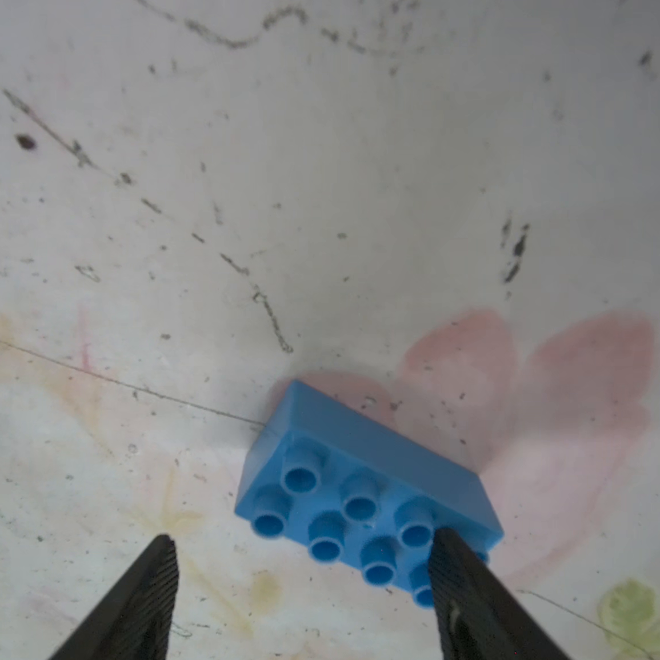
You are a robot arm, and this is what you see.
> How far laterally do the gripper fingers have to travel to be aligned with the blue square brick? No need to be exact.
right: 10 mm
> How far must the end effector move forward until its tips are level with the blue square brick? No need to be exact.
7 mm
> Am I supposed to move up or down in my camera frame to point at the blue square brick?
up
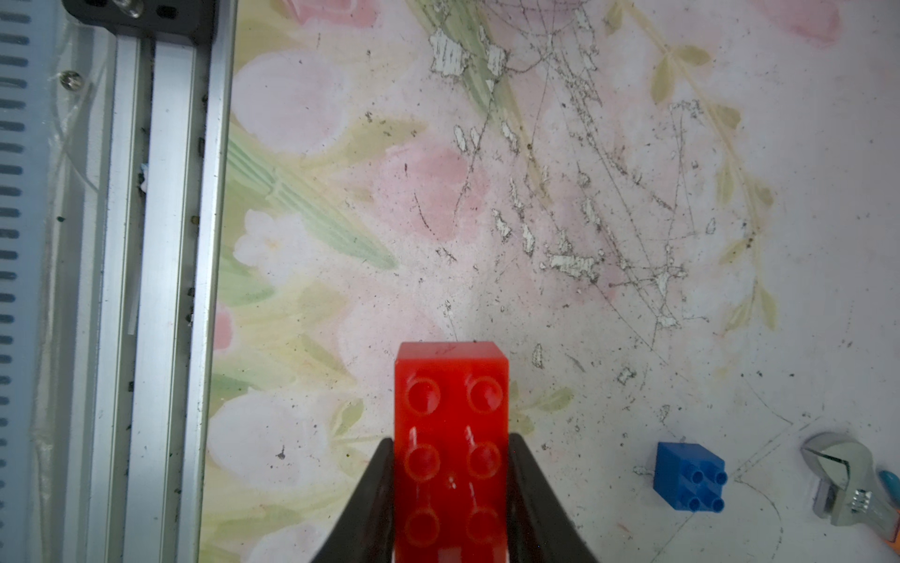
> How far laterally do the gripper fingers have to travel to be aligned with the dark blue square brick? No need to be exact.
right: 151 mm
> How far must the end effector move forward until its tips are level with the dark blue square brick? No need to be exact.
62 mm
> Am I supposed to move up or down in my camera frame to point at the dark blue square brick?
down
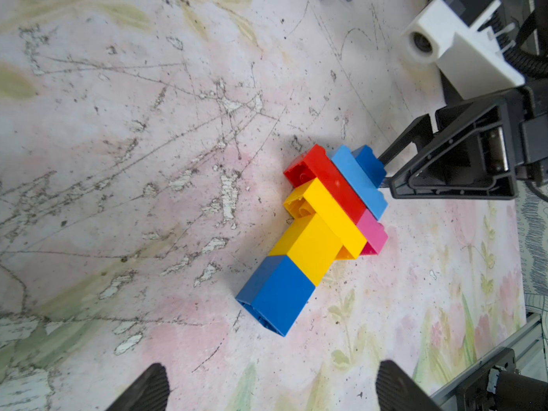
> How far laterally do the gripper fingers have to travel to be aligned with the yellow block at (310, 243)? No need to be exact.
right: 27 mm
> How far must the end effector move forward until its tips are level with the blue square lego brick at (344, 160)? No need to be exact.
146 mm
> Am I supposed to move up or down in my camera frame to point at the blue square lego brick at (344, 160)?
up
